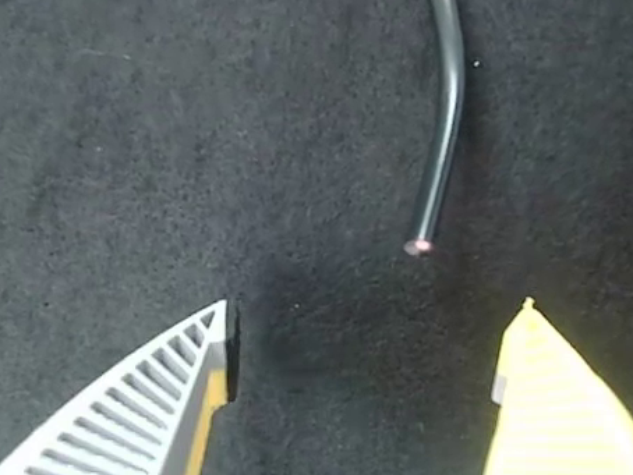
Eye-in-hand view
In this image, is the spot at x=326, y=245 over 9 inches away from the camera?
No

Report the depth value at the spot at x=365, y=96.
4.8 inches

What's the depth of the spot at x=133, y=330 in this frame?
5.1 inches

